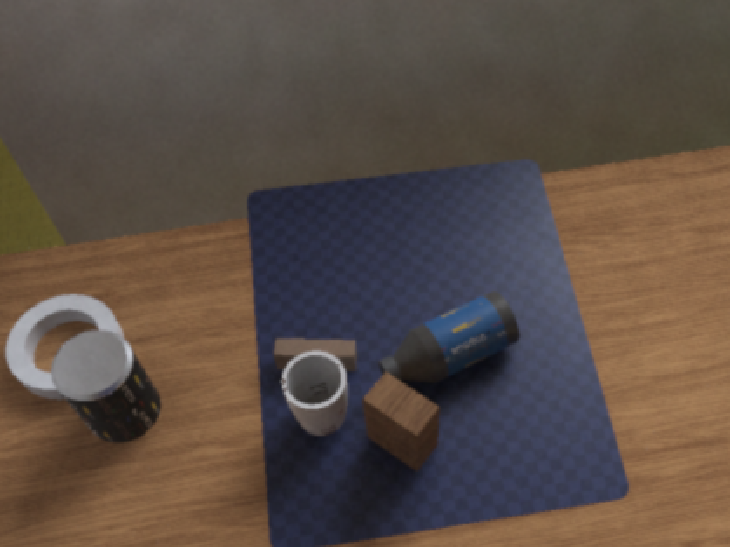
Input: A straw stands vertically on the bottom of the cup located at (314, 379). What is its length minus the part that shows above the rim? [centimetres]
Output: 8cm
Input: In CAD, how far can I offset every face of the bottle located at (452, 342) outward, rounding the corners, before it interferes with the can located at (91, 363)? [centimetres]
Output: 23cm
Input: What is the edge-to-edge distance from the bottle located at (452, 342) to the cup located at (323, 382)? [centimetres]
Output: 4cm
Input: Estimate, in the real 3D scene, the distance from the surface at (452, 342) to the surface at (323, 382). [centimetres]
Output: 14cm
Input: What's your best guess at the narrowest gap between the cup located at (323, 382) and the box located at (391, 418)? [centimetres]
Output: 2cm
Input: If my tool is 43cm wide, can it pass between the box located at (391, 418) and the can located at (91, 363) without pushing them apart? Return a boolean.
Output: False
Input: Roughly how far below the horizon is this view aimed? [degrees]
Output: 57°
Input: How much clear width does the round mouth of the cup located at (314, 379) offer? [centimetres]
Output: 5cm
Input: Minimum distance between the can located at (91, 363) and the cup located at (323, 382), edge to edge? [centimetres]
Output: 14cm
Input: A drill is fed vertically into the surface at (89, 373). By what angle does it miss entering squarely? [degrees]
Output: 0°
